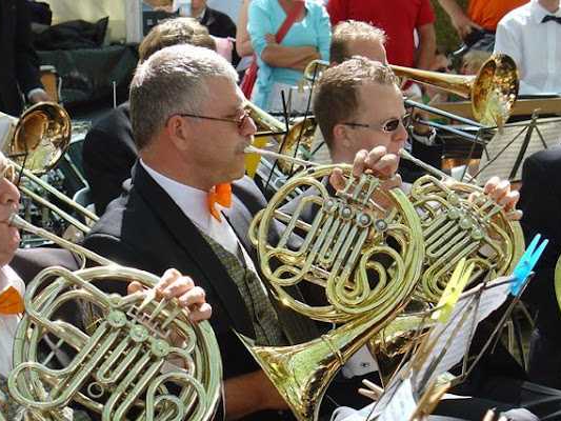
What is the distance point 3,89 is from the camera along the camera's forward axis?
968cm

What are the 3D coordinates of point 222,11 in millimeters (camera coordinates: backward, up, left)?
(-15134, 1802, 523)

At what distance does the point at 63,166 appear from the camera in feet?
26.7

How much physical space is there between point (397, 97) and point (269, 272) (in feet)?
4.72

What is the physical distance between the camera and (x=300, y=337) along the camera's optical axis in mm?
4770

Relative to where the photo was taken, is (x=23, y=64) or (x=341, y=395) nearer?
(x=341, y=395)

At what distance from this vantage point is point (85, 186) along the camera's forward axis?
7.90m

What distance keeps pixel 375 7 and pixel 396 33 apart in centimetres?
34

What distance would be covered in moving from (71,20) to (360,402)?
35.0 ft

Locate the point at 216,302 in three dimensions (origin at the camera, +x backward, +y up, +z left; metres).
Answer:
(-4.55, -0.25, 0.17)

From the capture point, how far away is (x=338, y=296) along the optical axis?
435 centimetres

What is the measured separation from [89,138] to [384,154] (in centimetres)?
308

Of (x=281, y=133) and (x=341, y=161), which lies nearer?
(x=341, y=161)

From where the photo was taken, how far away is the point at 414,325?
4.76m

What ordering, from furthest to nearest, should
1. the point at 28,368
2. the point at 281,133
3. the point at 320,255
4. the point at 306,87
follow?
1. the point at 306,87
2. the point at 281,133
3. the point at 320,255
4. the point at 28,368

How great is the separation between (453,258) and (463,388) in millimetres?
419

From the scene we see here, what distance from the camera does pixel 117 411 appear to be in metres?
3.58

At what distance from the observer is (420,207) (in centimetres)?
505

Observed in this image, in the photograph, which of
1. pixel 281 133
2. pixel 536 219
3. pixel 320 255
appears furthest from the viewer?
pixel 281 133

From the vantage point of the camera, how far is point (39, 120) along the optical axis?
7.07 metres

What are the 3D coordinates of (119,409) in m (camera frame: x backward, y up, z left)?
(-3.57, -0.43, 0.34)

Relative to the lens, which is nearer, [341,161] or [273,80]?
[341,161]

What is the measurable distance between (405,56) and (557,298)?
636 cm
